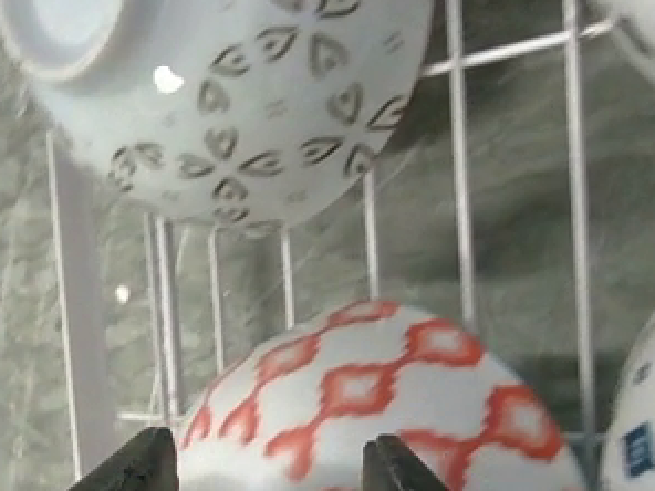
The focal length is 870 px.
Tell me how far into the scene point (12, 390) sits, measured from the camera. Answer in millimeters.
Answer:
About 389 mm
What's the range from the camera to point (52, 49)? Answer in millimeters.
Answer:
About 197 mm
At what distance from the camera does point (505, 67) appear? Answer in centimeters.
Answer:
About 24.2 cm
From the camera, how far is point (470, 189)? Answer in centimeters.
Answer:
About 24.9 cm
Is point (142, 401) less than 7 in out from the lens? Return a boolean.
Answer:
False
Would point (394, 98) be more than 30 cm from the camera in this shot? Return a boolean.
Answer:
False
